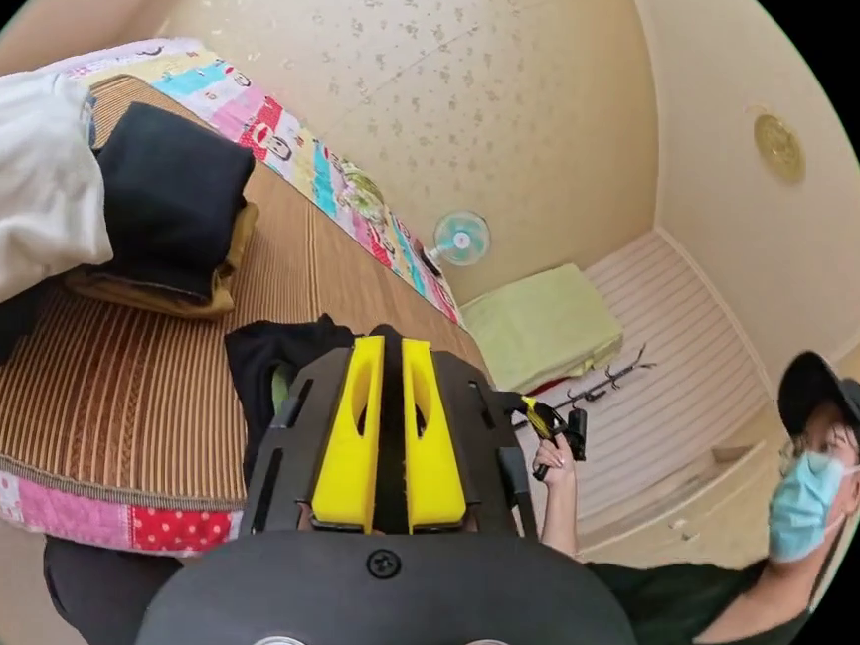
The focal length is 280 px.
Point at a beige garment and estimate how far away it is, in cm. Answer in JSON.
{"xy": [199, 311], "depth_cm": 31.5}
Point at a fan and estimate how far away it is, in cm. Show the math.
Location: (460, 238)
Endpoints: (437, 224), (475, 262)
Size in pixels = √((475 − 437)² + (262 − 224)²) = 54 px
Real size ≈ 35.6 cm
Depth = focal length × real size / size in pixels = 280 × 35.6 / 54 = 184.6 cm
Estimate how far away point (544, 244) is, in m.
2.255
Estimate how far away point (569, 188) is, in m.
1.787
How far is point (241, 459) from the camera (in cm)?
29.6
